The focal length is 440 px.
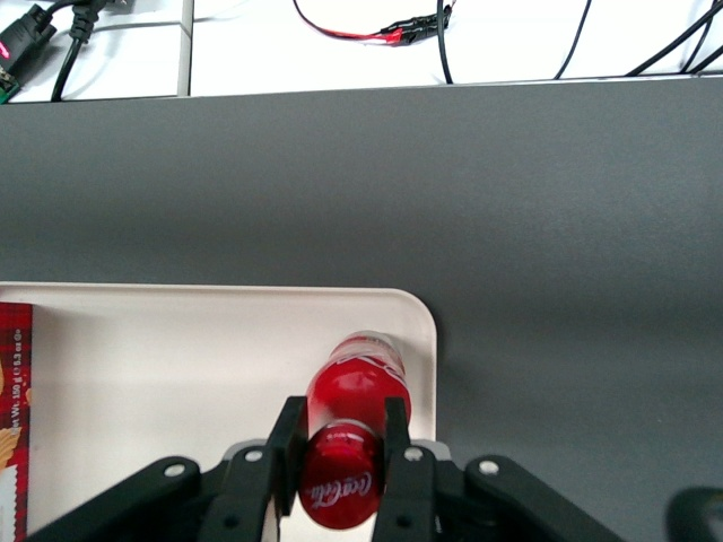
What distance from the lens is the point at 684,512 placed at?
301mm

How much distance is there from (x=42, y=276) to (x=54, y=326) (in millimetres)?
44

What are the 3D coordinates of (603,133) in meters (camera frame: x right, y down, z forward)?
(0.187, -0.109, 0.341)

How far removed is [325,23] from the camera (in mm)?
375

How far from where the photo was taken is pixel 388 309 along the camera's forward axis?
1.090 feet

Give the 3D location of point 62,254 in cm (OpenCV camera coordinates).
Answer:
(-25.1, -1.4, 35.6)

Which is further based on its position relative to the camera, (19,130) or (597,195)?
(19,130)

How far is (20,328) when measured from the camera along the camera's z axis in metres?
0.34

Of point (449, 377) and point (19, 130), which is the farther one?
point (19, 130)

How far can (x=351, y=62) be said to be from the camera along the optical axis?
36.9 cm

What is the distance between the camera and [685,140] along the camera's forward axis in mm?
336

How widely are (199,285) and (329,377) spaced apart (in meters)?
0.21

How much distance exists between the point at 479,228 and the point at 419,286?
65mm

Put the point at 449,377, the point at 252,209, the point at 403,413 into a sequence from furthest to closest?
the point at 252,209, the point at 449,377, the point at 403,413

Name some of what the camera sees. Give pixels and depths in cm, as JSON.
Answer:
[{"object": "tray", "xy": [226, 328], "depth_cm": 33.9}, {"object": "bottle", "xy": [353, 424], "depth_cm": 13.7}]

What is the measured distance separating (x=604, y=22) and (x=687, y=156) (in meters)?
0.13

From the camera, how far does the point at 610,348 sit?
0.32 m

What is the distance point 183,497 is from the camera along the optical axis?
101 millimetres
